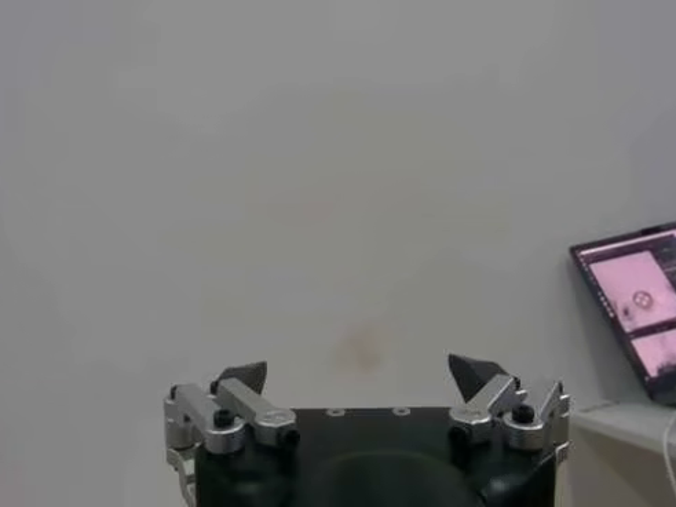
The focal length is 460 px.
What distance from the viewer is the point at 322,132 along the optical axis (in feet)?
2.428

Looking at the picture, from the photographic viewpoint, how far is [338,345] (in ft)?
2.316

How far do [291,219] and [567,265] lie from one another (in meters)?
0.466

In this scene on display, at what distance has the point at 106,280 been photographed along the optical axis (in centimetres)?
68.5

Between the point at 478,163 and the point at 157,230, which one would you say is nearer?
the point at 157,230

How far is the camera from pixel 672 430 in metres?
0.511

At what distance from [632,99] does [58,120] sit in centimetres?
97.7

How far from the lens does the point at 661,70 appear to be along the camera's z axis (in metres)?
0.849

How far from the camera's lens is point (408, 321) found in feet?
2.357

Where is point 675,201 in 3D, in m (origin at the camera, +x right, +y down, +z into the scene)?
(0.608, -0.093, 0.813)

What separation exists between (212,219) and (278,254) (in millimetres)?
114

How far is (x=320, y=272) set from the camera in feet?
2.375

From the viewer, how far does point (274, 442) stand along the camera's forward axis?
14.6 cm

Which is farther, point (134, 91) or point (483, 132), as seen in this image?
point (483, 132)

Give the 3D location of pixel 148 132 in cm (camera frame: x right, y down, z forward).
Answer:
(-29.2, -18.4, 69.6)

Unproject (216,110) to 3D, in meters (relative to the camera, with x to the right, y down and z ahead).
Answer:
(-0.191, -0.224, 0.716)

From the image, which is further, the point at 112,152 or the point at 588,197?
the point at 588,197

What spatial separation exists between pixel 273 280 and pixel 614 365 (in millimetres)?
567

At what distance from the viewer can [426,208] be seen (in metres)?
0.752

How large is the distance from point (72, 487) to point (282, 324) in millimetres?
390

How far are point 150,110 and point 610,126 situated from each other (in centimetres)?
78.9
